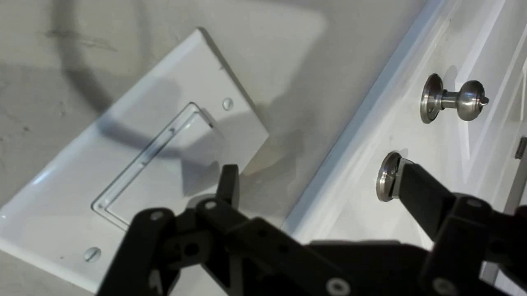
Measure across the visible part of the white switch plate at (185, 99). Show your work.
True size ~ 12.1 cm
Opposite edges: (36, 265), (235, 84)
Apparent size = sqrt((235 - 36)**2 + (265 - 84)**2) = 269 px
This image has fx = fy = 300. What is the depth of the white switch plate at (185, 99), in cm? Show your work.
Distance = focal length * true size / apparent size = 300 * 12.1 / 269 = 13.5 cm
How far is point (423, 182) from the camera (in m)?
0.140
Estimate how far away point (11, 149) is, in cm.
11.1
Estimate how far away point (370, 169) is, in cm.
32.8
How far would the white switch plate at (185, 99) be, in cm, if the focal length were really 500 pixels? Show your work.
Distance = focal length * true size / apparent size = 500 * 12.1 / 269 = 22.5 cm
